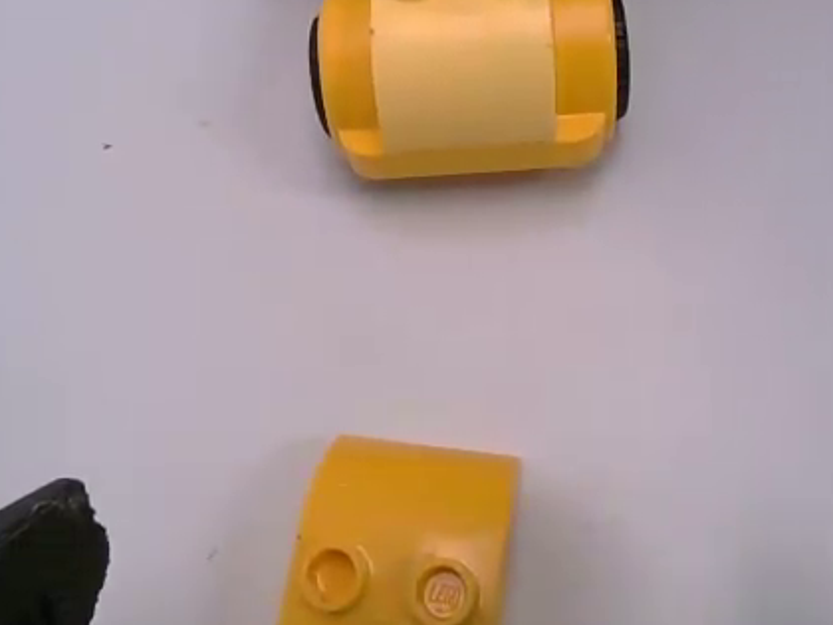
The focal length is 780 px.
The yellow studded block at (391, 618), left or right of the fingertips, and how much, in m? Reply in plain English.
Measured sideways from the fingers, the position of the yellow studded block at (391, 618) is 0.011 metres to the left.
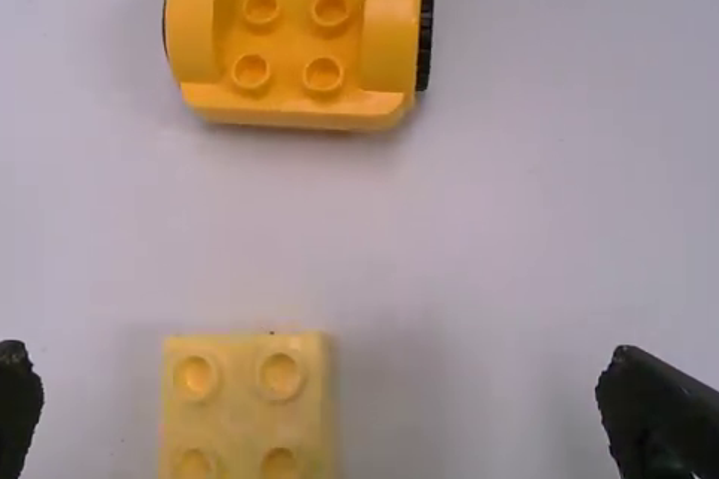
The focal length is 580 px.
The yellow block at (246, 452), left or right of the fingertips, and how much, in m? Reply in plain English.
Measured sideways from the fingers, the position of the yellow block at (246, 452) is 0.013 metres to the left.
